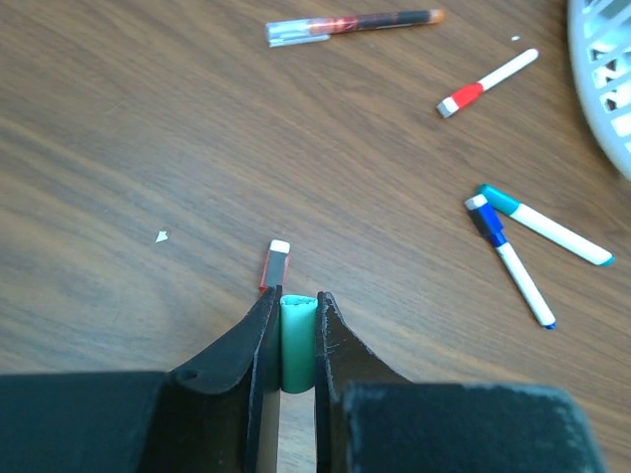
What distance is the surface at (136,234) from the camera at?
About 23 cm.
What's the depth to the green pen cap near (296,341)?
About 12 cm.
Does the loose red cap near (278,265) fall at a range of less than 9.4 cm from the camera? Yes or no?
No.
What's the camera depth reading for the surface at (305,323)?
About 12 cm.
is the surface at (288,366) nearer to camera compared to the surface at (231,209)
Yes or no?
Yes.
